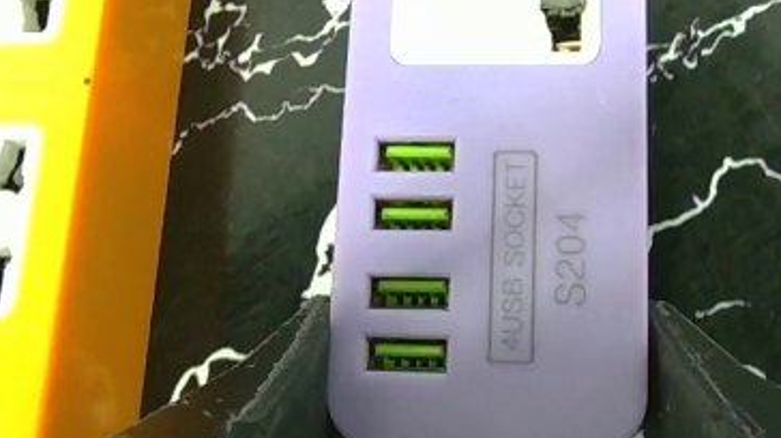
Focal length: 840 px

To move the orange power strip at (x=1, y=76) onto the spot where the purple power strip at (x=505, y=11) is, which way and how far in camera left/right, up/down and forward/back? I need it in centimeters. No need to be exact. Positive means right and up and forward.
[9, 1, -1]
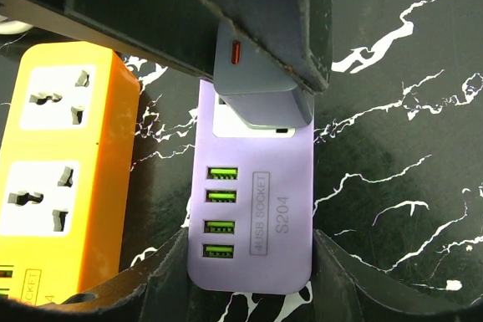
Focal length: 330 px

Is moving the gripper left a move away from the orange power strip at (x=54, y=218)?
no
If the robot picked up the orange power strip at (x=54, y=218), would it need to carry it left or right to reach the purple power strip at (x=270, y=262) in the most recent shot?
right
